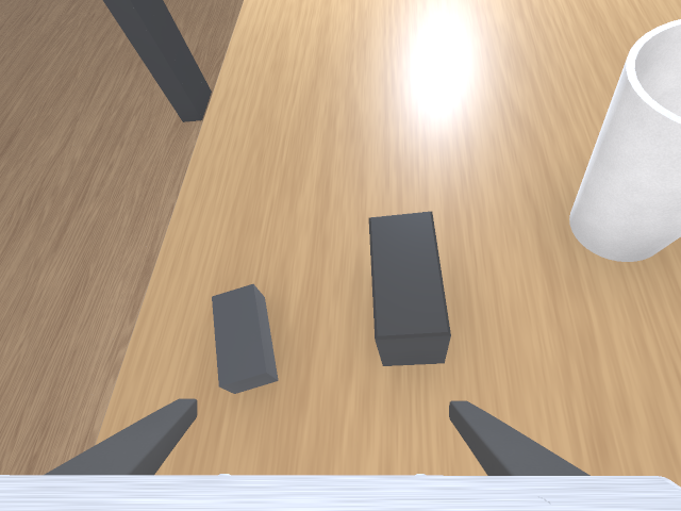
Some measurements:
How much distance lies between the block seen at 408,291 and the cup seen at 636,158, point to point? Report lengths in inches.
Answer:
About 4.2 inches.
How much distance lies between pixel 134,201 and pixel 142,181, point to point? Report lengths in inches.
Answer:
About 3.6 inches.
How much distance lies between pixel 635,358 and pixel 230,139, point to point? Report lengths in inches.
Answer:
About 11.9 inches.
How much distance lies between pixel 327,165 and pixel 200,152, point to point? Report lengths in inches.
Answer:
About 4.3 inches.
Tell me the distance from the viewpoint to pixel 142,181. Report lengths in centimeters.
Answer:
Roughly 143.2 centimeters from the viewpoint.
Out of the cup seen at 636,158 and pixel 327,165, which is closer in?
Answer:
the cup seen at 636,158
